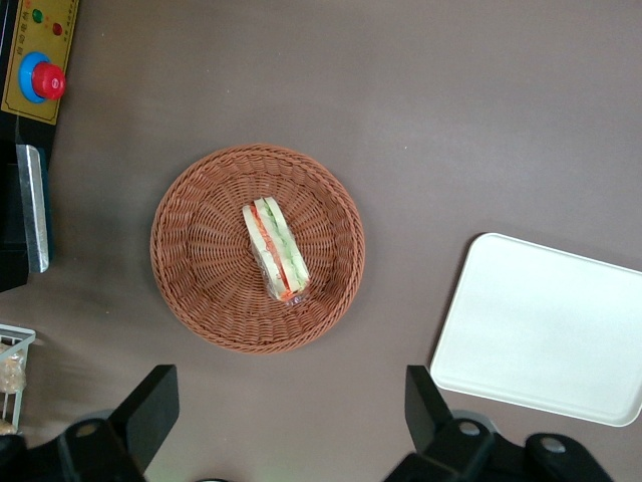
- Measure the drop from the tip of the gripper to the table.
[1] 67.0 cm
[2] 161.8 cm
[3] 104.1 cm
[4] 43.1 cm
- [4] 43.1 cm
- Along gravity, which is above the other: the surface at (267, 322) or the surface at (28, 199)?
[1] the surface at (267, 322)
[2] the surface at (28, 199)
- [2] the surface at (28, 199)
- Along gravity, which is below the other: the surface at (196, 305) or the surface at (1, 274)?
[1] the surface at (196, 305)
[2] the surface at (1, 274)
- [1] the surface at (196, 305)
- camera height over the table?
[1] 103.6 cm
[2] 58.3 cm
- [2] 58.3 cm
